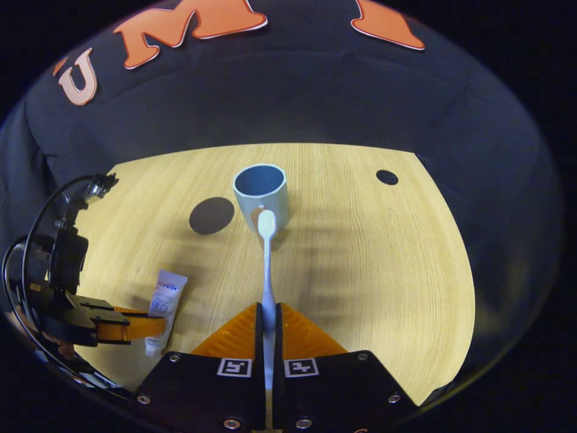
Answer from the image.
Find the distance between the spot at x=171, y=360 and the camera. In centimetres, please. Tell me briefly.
5.4 cm, roughly.
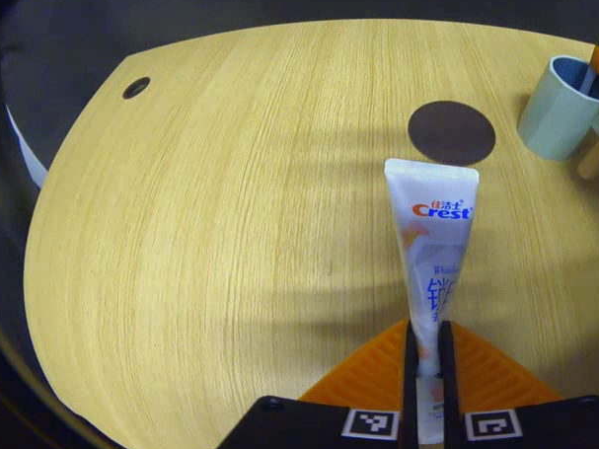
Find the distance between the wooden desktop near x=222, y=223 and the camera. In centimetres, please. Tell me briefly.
30.7 cm, roughly.
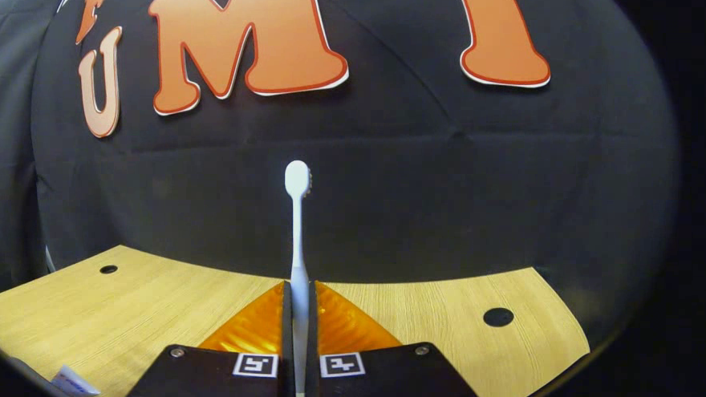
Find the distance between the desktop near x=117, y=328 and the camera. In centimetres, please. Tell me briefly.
24.3 cm, roughly.
